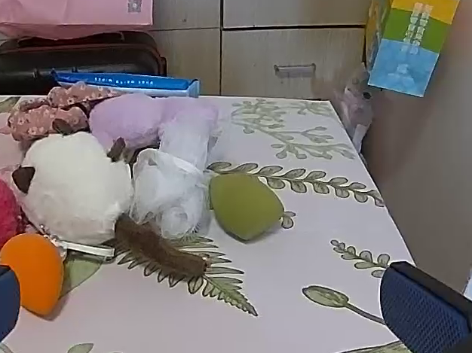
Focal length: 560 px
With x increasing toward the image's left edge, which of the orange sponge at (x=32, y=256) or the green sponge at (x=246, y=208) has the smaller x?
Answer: the green sponge
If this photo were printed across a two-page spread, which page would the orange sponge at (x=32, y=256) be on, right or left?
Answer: left
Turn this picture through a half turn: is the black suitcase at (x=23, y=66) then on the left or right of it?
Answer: right
